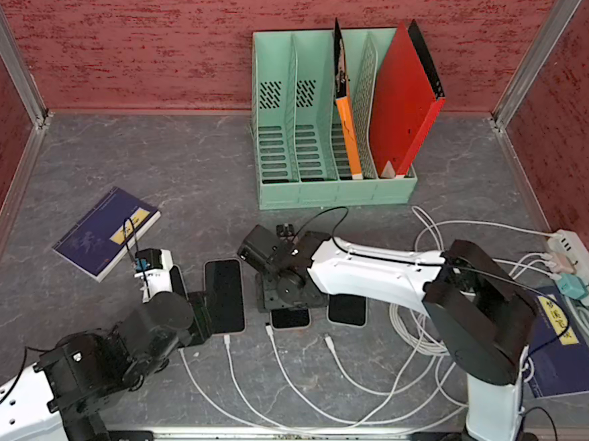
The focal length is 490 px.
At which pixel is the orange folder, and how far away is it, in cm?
(340, 66), 89.9 cm
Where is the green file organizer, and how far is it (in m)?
(301, 153), 1.154 m
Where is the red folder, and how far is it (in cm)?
(400, 99), 99.9 cm
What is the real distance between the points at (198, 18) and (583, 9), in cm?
79.1
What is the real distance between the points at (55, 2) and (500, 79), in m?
1.048
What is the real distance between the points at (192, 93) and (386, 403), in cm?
80.6
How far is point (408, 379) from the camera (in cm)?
83.1
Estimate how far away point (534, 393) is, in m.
0.821
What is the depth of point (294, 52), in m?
1.027
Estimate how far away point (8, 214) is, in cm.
109.4
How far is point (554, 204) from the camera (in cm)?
107.8
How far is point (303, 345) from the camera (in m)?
0.872
